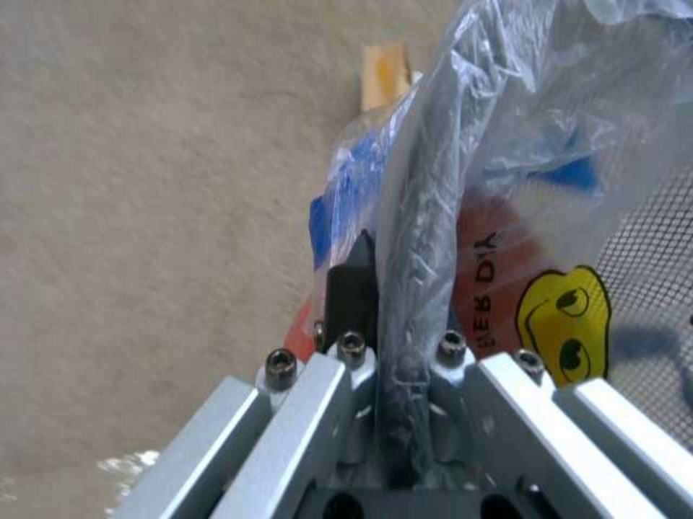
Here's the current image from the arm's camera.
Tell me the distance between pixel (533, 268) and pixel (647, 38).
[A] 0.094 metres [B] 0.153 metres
[A] 0.094 metres
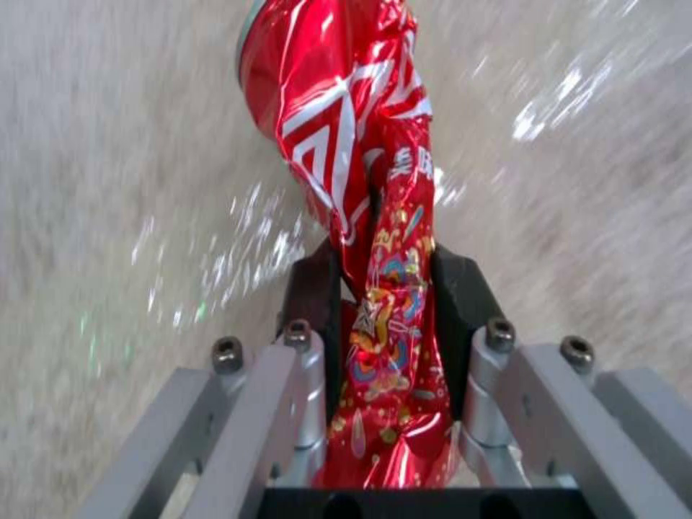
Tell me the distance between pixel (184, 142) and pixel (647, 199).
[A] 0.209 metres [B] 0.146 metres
[A] 0.209 metres
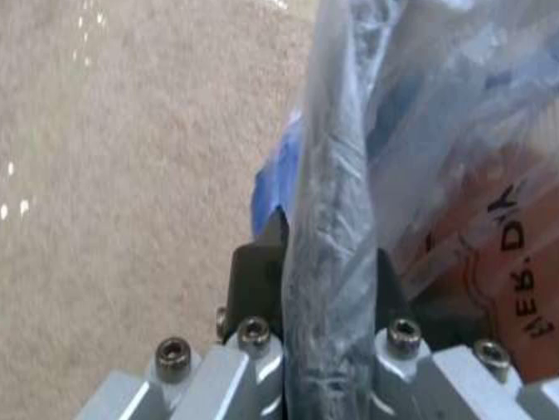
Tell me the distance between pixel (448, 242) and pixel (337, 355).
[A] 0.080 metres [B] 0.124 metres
[B] 0.124 metres
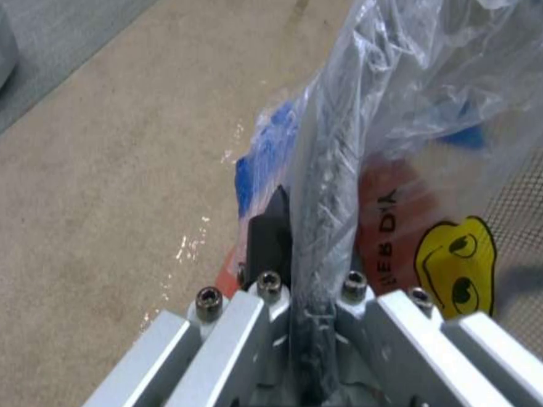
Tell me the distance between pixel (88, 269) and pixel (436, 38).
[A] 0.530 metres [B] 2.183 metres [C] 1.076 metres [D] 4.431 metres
[A] 0.530 metres
